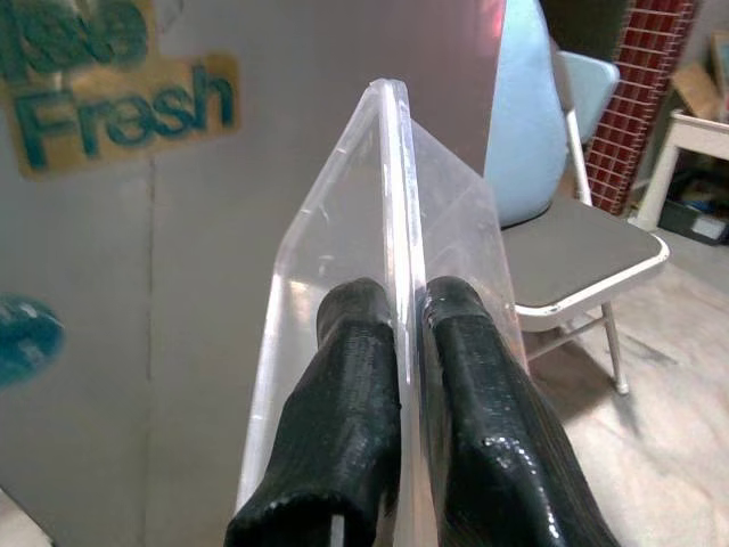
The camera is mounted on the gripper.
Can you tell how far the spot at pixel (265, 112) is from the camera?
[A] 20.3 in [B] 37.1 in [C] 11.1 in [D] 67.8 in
C
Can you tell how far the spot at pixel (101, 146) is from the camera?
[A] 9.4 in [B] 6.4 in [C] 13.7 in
A
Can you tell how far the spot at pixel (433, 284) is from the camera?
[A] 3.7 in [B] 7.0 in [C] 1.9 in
A
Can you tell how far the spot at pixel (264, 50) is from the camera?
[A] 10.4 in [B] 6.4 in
A
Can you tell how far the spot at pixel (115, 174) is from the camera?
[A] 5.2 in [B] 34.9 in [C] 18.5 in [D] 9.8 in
D
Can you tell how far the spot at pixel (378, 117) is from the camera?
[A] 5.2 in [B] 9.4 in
A
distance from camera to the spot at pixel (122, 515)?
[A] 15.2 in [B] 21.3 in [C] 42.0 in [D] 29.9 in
A
